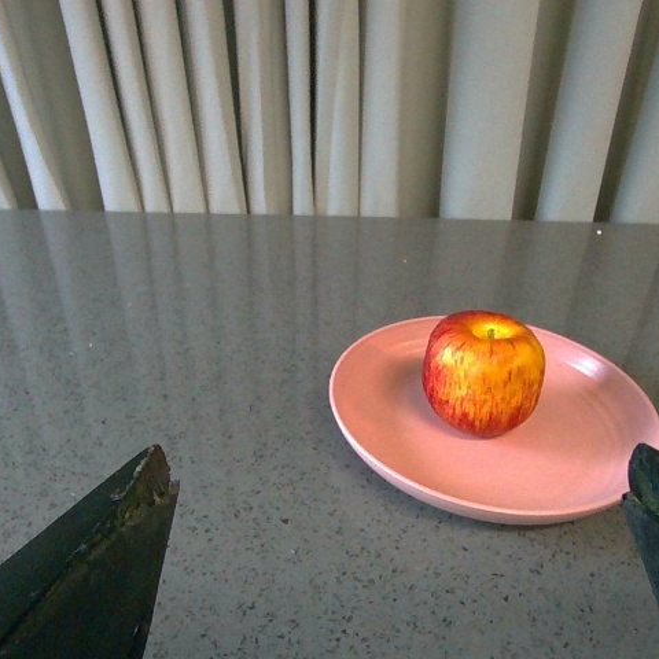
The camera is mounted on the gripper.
Suppose you trimmed away the right half of the picture. Would most of the apple remain?
no
If you counted objects on each side of the photo's vertical midline, which side's count, left or right, would include the apple?
right
